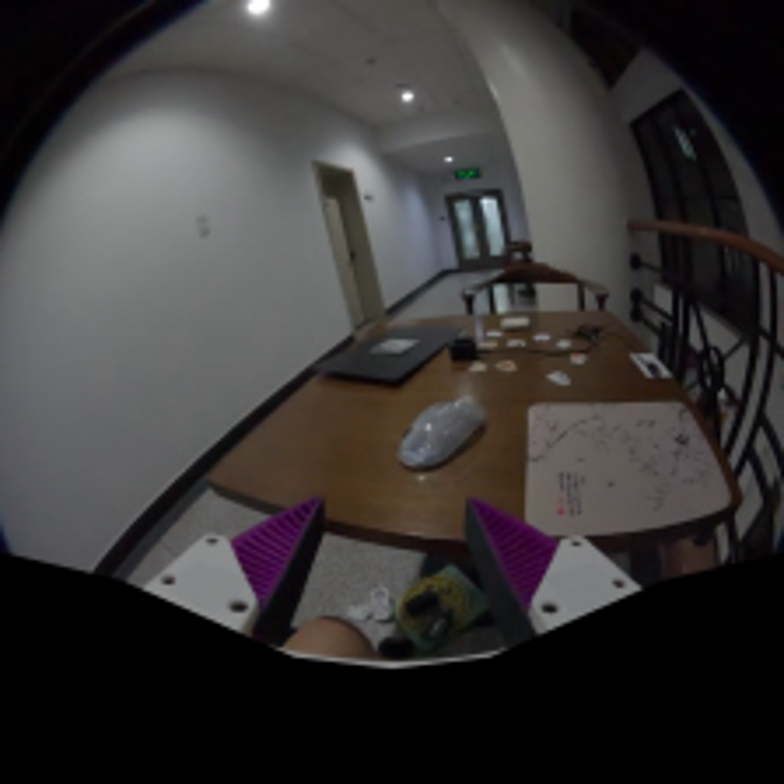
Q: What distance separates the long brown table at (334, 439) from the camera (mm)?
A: 304 mm.
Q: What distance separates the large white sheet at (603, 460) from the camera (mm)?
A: 190 mm.
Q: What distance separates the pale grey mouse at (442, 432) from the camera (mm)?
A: 250 mm.
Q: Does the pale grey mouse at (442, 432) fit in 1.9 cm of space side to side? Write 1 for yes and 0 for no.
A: 0
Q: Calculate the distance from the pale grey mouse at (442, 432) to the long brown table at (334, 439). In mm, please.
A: 115 mm.
